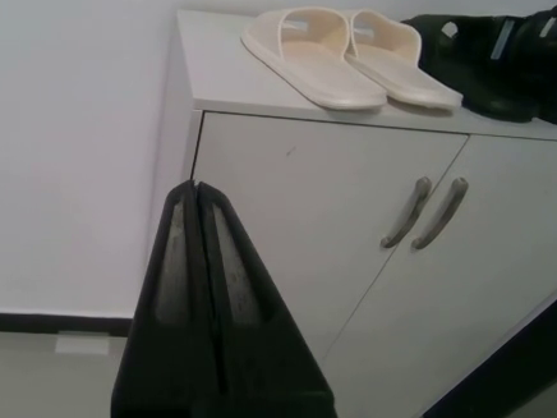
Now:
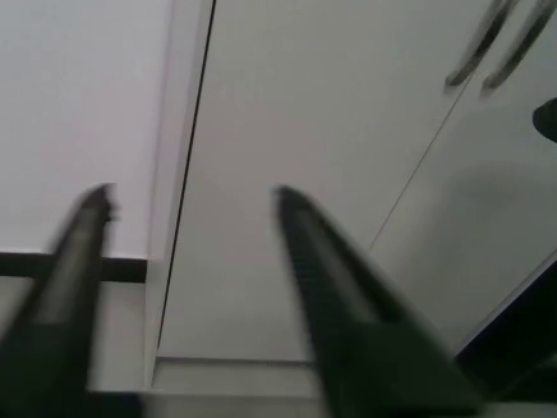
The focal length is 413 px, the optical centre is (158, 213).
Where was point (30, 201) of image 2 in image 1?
[32, 272]
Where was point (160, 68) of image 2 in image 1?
[149, 172]
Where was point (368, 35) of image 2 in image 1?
[314, 220]
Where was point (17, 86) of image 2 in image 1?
[21, 185]
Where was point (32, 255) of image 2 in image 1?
[36, 315]
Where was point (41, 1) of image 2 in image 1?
[44, 122]
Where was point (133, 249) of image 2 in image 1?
[125, 309]
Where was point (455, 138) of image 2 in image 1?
[390, 279]
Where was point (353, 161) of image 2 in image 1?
[307, 294]
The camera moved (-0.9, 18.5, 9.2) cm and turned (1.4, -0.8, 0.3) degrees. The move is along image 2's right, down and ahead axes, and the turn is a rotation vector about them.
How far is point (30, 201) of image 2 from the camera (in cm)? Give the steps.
In image 1: (32, 272)
Lens distortion: small
With the camera's turn undone = (32, 272) rotated by (-1.4, 0.8, -0.3) degrees = (38, 283)
Disparity in y = 283 − 201 = 82 px
Pixels from centre = 283 − 213 = 70 px
Depth = (focal length × move down − pixels from centre × move ahead) ÷ disparity = (413 × 18.5 − 70 × 9.2) ÷ 82 = (7640.5 − 644) ÷ 82 = 6996.5 ÷ 82 = 85.3 cm
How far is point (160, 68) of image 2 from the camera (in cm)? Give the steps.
In image 1: (149, 172)
Lens distortion: small
With the camera's turn undone = (149, 172) rotated by (-1.4, 0.8, -0.3) degrees = (155, 182)
Disparity in y = 182 − 68 = 114 px
Pixels from centre = 182 − 213 = -31 px
Depth = (focal length × move down − pixels from centre × move ahead) ÷ disparity = (413 × 18.5 − (-31) × 9.2) ÷ 114 = (7640.5 − (-285.2)) ÷ 114 = 7925.7 ÷ 114 = 69.5 cm
